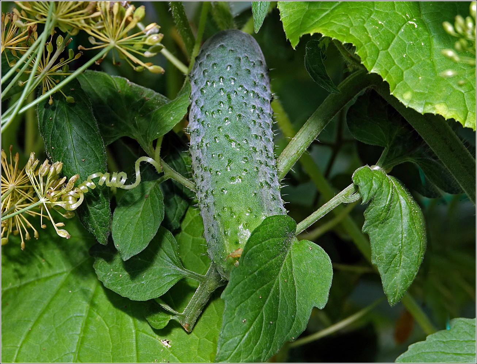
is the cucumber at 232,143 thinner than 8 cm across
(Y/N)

Y

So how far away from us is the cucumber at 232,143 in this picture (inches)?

10.6 in

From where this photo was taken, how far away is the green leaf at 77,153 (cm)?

26.3 cm

